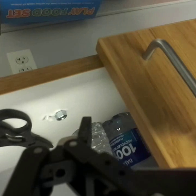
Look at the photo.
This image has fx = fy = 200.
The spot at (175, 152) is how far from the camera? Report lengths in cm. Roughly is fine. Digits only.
17
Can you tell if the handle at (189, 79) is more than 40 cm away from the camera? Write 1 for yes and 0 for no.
0
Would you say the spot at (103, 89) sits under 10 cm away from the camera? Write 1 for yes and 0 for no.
0
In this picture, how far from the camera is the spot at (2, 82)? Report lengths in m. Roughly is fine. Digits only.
0.19
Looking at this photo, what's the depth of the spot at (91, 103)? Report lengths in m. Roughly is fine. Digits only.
0.30
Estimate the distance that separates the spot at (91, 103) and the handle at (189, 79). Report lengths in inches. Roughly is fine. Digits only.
6
